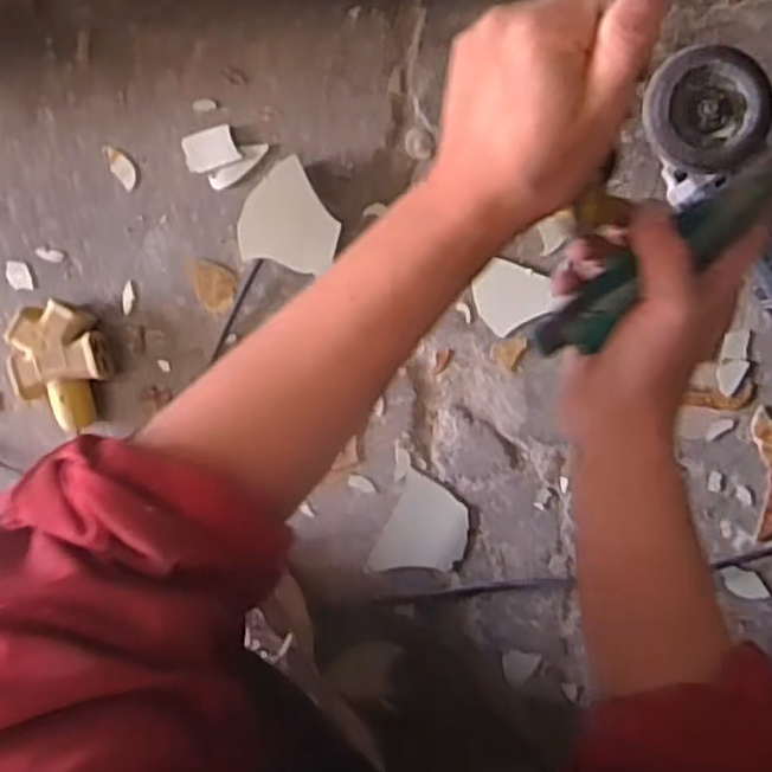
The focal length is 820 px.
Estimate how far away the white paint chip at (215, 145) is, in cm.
73.5
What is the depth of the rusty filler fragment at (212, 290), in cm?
74.0
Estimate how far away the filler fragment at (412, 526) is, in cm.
71.6
